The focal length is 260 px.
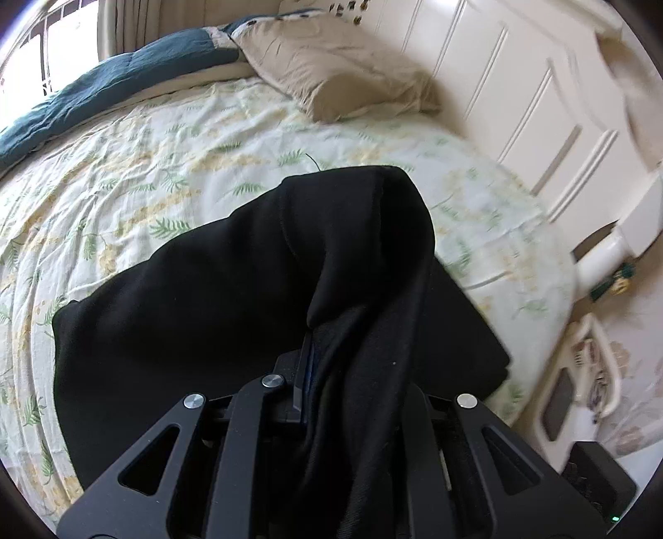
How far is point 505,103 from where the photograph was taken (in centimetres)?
35.9

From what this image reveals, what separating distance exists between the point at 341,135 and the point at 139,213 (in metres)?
0.31

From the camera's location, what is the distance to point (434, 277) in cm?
19.7

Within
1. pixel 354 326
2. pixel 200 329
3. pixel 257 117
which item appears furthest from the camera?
pixel 257 117

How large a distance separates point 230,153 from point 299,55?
29.0 cm

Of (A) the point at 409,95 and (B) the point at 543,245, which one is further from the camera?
(A) the point at 409,95

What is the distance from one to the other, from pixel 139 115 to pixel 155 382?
0.54m

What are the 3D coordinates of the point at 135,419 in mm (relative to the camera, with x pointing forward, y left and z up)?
(101, 120, -93)

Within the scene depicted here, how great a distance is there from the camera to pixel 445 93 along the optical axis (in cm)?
46.8

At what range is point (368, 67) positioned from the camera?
38.9 cm

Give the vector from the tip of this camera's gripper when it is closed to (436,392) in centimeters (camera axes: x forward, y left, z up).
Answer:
(1.2, -7.0, -4.6)

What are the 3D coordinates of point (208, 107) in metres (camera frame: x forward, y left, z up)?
(0.378, 0.236, 0.311)

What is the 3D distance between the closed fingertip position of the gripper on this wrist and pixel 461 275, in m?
0.17

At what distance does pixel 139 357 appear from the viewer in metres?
0.12

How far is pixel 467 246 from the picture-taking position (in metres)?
0.26

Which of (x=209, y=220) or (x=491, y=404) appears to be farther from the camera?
(x=209, y=220)

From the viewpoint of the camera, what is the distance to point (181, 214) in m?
0.23

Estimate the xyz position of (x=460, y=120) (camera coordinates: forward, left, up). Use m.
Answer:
(0.474, -0.310, 0.351)

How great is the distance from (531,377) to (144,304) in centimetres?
33.8

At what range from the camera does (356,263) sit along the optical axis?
0.09 metres

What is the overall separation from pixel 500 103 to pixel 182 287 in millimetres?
628

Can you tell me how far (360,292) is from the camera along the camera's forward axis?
8.7 centimetres

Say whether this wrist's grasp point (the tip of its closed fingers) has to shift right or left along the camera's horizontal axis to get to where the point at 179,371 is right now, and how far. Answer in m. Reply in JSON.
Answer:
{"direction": "left", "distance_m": 0.087}

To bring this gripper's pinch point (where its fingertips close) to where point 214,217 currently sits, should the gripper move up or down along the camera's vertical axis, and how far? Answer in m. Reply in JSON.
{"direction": "up", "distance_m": 0.086}

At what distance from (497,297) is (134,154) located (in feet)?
1.72

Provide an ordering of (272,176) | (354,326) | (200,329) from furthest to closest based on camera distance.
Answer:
1. (272,176)
2. (200,329)
3. (354,326)
